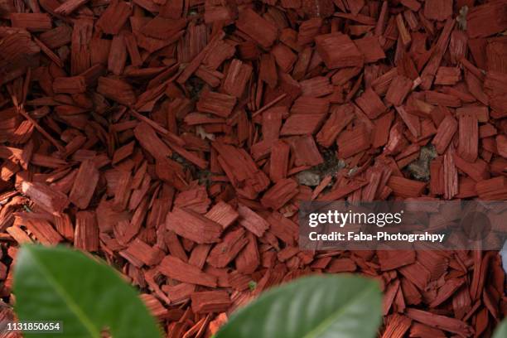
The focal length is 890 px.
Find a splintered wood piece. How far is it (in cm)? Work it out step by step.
Pixel: (185, 272)
Edges: (160, 263), (215, 283)
Size in the image = √((215 − 160)² + (283 − 263)²) = 59 px
Real size ≈ 4.8 cm
Depth = focal length × real size ÷ size in the image = 890 × 4.8 ÷ 59 = 72.4 cm
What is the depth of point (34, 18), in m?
0.737
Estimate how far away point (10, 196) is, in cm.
73.0
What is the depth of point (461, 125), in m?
0.714
